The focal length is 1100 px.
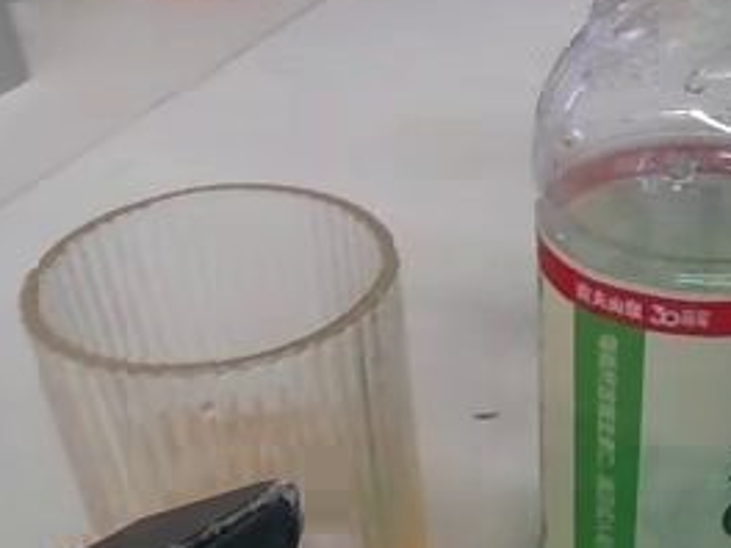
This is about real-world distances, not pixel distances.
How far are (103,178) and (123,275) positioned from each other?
250mm

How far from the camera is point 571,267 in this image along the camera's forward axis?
184 mm

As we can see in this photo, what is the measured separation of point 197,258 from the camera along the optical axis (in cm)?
24.3

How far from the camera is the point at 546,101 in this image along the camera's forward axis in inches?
7.31

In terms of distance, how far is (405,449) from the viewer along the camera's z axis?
22.3 cm

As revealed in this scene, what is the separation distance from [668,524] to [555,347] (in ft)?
0.126

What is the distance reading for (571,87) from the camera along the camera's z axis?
0.181m

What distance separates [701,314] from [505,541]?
0.115m

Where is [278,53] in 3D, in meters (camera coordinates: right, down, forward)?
(-0.041, -0.109, 0.581)

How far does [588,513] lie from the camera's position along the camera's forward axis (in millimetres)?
203

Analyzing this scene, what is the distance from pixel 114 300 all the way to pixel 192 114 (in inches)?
11.97

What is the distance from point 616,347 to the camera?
7.15 inches

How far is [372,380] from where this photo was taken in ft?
0.673

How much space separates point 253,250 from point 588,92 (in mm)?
93

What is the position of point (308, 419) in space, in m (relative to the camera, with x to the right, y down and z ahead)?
(-0.010, 0.026, 0.199)

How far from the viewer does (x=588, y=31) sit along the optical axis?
0.597 feet

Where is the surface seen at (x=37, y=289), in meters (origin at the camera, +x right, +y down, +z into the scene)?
(-0.058, 0.003, 0.212)
